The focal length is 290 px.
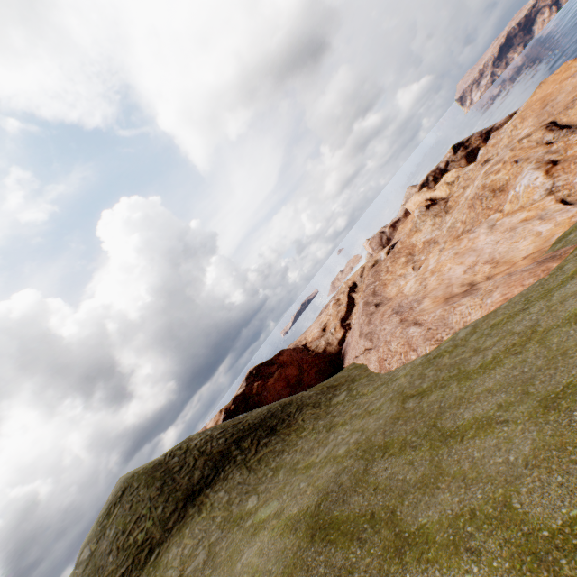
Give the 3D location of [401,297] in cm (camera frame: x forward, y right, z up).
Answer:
(2678, 1050, -80)

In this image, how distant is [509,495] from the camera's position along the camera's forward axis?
4992 millimetres

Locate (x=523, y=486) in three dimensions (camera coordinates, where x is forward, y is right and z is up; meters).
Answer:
(4.91, 3.99, -3.37)

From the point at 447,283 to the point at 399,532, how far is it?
18.0 m

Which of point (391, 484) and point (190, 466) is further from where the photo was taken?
point (190, 466)

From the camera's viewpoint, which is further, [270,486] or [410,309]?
[410,309]

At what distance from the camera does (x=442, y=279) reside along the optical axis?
22172 millimetres

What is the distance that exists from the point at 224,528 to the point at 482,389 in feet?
44.6

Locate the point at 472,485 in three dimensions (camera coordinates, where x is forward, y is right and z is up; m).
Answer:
(5.87, 3.75, -4.01)

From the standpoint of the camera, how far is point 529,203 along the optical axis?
19031 millimetres

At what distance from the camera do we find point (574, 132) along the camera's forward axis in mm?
20969

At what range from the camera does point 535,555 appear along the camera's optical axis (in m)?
3.90

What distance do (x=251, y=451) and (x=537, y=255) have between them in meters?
20.3

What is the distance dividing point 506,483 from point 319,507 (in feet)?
19.1

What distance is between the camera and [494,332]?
37.9 ft

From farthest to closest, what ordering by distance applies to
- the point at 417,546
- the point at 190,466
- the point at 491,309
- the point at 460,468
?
the point at 190,466 > the point at 491,309 > the point at 460,468 > the point at 417,546

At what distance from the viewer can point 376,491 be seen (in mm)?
8227

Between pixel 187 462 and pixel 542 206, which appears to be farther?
pixel 187 462

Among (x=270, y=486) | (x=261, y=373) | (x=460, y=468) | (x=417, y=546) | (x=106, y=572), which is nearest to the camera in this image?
(x=417, y=546)

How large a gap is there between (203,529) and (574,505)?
659 inches

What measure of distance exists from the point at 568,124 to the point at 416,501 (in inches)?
1154

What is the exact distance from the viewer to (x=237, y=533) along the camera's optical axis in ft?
42.3

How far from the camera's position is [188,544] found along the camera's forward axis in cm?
1454
